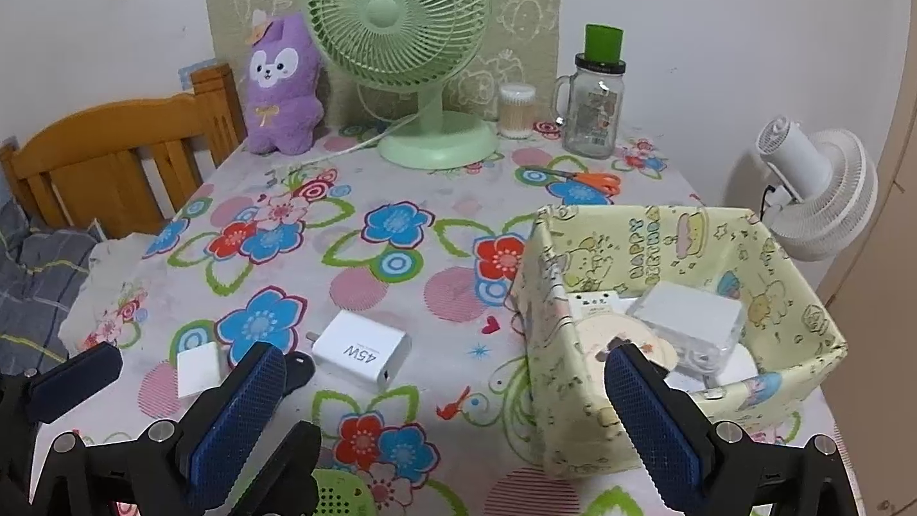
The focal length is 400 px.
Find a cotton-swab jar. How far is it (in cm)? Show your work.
Location: (516, 110)
Endpoints: (514, 139), (517, 83)
Span in the image = √((517 − 514)² + (139 − 83)²) = 56 px
Real span ≈ 8.5 cm
Depth = focal length × real span / span in the image = 400 × 8.5 / 56 = 60.7 cm
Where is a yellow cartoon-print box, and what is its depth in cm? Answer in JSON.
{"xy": [671, 335], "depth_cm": 23.4}
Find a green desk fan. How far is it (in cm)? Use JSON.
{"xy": [408, 39], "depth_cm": 37.6}
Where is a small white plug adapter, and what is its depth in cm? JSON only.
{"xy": [196, 368], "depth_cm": 24.2}
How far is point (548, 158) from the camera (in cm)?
53.2
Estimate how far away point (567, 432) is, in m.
0.159
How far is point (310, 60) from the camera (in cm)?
52.6
